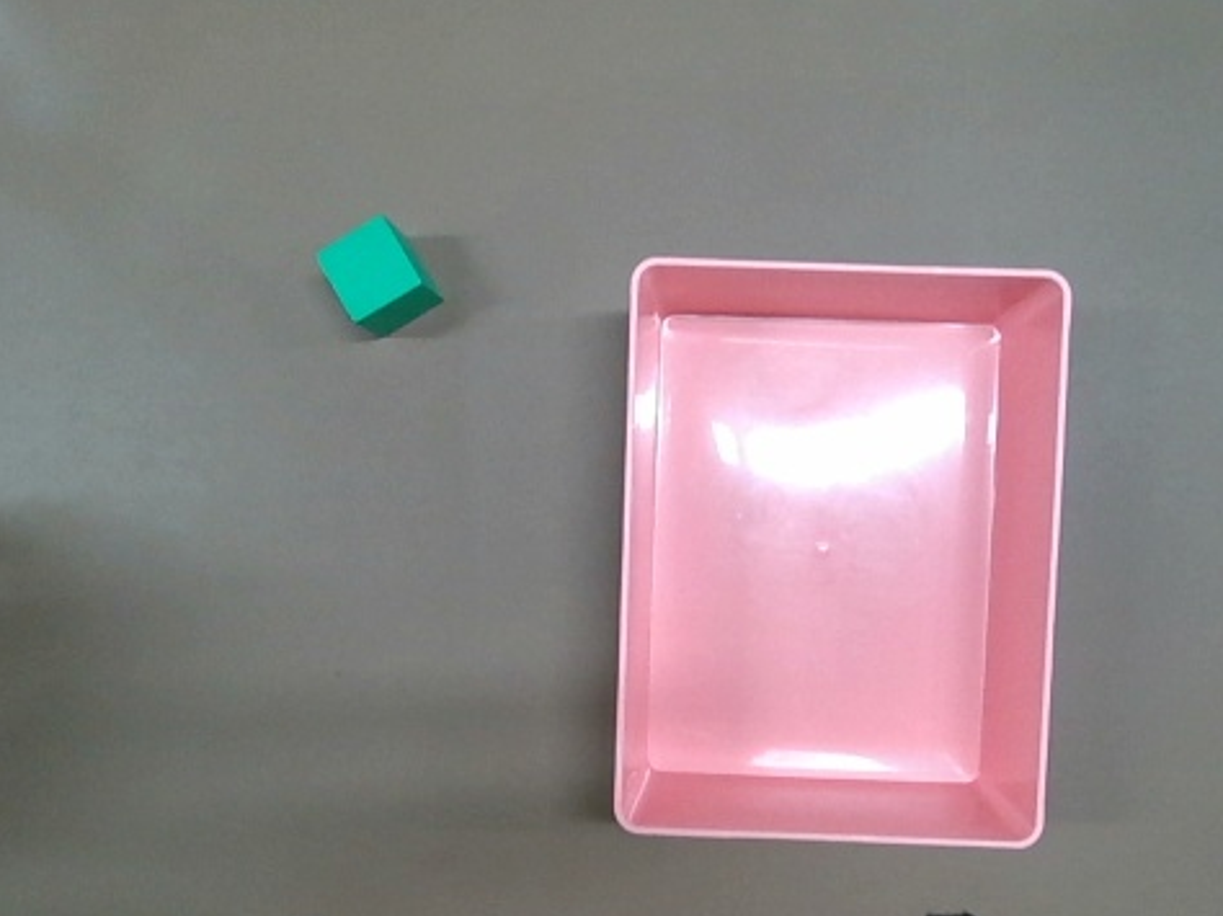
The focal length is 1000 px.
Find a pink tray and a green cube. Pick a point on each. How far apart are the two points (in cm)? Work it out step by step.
Pink tray: pixel (850, 424), depth ≈ 64.8 cm
Green cube: pixel (372, 269), depth ≈ 60.1 cm
Difference in the image plane ≈ 30.8 cm
Depth difference = 64.8 - 60.1 = 4.7 cm
Total distance = sqrt(difference in the image plane^2 + depth difference^2) = sqrt(30.8^2 + 4.7^2) = 31.2 cm
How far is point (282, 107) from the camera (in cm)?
64.6
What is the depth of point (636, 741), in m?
0.618
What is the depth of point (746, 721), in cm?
66.0
